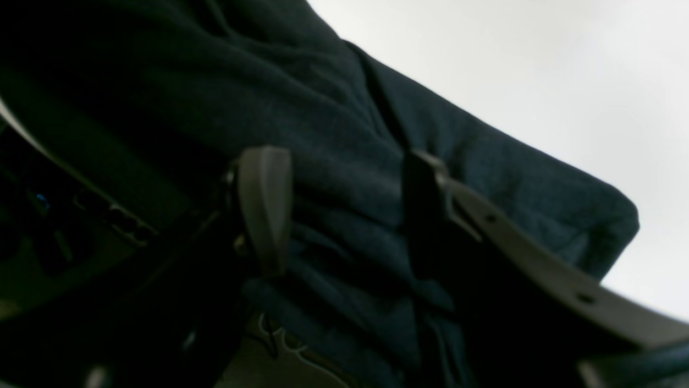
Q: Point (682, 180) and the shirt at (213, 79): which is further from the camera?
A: Point (682, 180).
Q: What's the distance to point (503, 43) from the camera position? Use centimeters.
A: 22.3 centimeters.
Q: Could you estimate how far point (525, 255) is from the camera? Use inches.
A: 2.5 inches.
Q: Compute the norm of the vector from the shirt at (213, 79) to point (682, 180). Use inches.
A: 13.4 inches.
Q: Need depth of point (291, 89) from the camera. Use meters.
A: 0.143 meters.
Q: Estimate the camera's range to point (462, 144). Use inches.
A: 6.9 inches.
